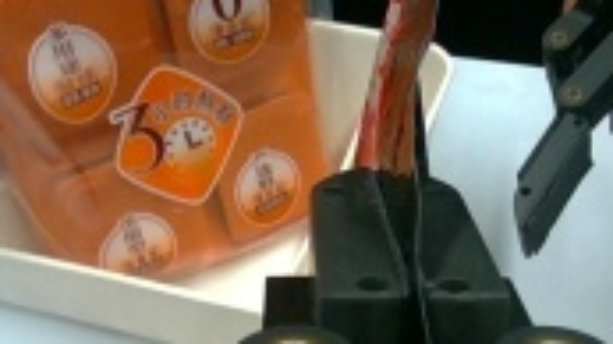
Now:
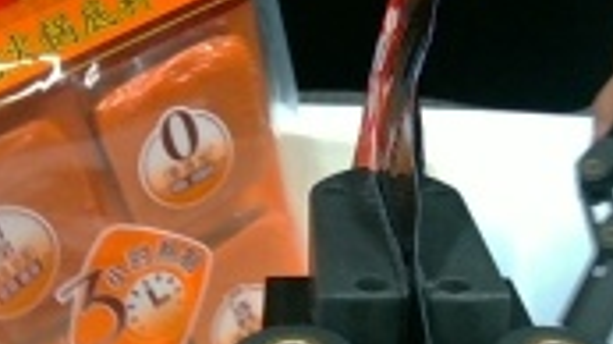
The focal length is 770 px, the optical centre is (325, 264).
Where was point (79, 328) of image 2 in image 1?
[124, 150]
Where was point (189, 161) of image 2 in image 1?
[232, 22]
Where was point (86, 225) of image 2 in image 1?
[141, 59]
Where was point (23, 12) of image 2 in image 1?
out of view
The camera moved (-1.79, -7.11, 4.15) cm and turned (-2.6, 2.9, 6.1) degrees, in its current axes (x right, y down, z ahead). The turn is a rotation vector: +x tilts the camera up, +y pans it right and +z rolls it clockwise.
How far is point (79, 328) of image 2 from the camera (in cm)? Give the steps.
Match in image 1: (124, 150)
Lens distortion: small
With the camera's turn undone = (124, 150) rotated by (2.6, -2.9, -6.1) degrees = (67, 137)
Shift in y = 137 − 328 = -191 px
Pixels from centre = 137 − 264 = -127 px
Depth = (focal length × move down − pixels from centre × move ahead) ÷ shift = (770 × (-7.11) − (-127) × 4.15) ÷ (-191) = (-5474.7 − (-527.05)) ÷ (-191) = -4947.65 ÷ (-191) = 25.9 cm
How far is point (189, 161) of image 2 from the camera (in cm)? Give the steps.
Match in image 1: (232, 22)
Lens distortion: small
With the camera's turn undone = (232, 22) rotated by (2.6, -2.9, -6.1) degrees = (163, -5)
Shift in y = -5 − 161 = -166 px
Pixels from centre = -5 − 264 = -269 px
Depth = (focal length × move down − pixels from centre × move ahead) ÷ shift = (770 × (-7.11) − (-269) × 4.15) ÷ (-166) = (-5474.7 − (-1116.35)) ÷ (-166) = -4358.35 ÷ (-166) = 26.3 cm
